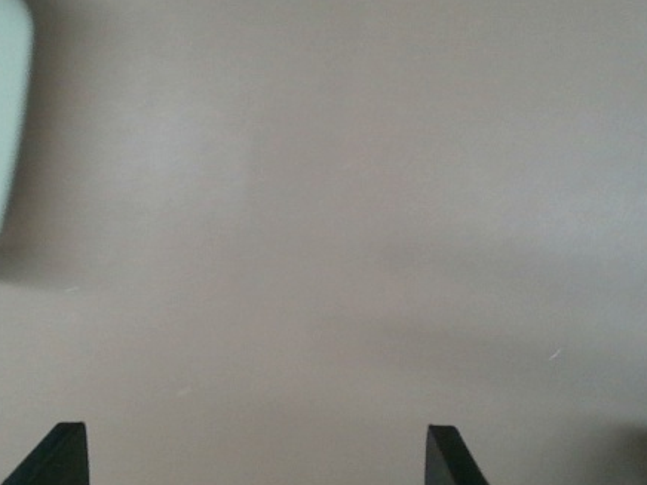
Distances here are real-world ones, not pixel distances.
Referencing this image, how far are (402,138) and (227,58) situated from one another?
0.553 ft

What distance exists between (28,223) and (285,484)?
337 mm

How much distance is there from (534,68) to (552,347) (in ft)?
0.812

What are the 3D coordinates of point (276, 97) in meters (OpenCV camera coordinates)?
(-0.041, -0.127, 0.503)

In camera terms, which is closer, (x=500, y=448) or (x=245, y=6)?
(x=245, y=6)

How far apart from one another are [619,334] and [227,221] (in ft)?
1.201

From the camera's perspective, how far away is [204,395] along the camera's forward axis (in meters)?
0.525

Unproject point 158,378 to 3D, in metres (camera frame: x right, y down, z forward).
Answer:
(-0.153, 0.126, 0.522)

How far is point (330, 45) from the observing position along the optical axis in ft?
1.641

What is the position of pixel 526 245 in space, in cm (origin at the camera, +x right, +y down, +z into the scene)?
(17.9, 0.3, 52.0)

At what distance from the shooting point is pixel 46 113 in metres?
0.499

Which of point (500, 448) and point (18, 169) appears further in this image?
point (500, 448)

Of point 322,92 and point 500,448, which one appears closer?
point 322,92

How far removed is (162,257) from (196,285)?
0.040 metres

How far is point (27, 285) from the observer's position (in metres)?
0.512

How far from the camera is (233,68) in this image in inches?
19.68

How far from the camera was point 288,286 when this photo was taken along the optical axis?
20.37 inches

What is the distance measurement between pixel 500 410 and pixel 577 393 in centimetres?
7.1

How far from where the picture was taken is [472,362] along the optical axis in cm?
52.8

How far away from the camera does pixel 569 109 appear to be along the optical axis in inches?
20.08

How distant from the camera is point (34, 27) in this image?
49.2 centimetres
